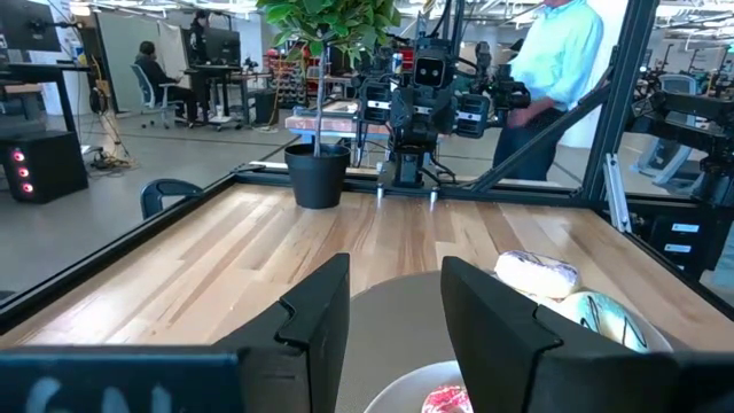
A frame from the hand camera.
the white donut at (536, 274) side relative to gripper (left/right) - right
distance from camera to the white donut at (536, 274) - 370 millimeters
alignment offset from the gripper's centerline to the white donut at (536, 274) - right 155 millimeters; down 131 millimeters
